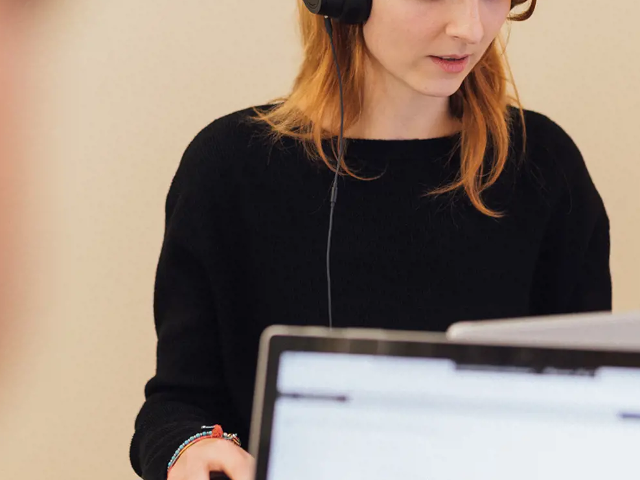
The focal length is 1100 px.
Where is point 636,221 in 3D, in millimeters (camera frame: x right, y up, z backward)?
(458, 28, -1595)

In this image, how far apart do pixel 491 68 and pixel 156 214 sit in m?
0.58

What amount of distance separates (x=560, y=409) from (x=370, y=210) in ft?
2.28

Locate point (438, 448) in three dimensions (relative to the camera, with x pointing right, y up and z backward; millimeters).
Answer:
(59, -102, -547)

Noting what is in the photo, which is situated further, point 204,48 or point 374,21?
point 204,48

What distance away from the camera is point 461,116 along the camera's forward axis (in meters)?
1.29

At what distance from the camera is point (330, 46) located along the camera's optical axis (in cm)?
126

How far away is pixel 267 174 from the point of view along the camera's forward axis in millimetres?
1232

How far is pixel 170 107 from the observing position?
159 cm

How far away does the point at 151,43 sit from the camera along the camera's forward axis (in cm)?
157

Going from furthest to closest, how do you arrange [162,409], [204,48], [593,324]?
[204,48] > [162,409] > [593,324]

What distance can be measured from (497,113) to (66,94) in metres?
0.66

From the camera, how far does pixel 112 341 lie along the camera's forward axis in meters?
1.66

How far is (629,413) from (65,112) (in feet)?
3.99

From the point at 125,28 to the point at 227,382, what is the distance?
60 centimetres

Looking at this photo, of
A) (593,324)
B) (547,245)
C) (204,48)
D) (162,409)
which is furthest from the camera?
(204,48)

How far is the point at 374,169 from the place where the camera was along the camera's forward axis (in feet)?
4.04

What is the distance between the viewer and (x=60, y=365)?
65.9 inches

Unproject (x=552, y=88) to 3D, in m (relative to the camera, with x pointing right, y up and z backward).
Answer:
(0.33, 0.22, -1.57)

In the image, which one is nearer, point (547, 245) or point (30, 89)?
point (547, 245)

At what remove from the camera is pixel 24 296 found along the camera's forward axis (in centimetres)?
164

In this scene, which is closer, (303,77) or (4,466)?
(303,77)

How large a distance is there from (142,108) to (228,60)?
0.47ft
